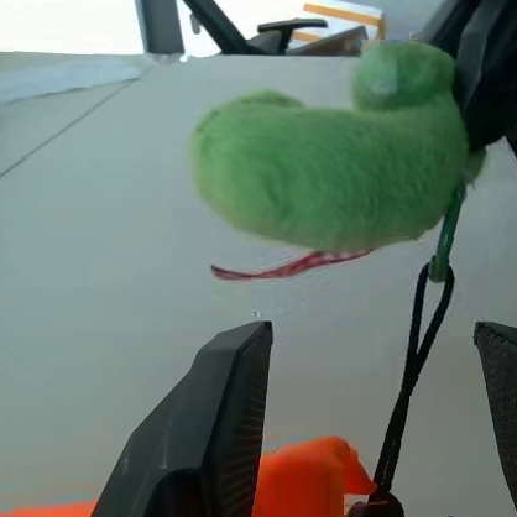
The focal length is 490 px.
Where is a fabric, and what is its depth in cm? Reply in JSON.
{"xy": [361, 178], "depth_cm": 9.8}
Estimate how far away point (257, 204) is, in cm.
9.6
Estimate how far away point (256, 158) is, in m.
0.095
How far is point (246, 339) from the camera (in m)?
0.095
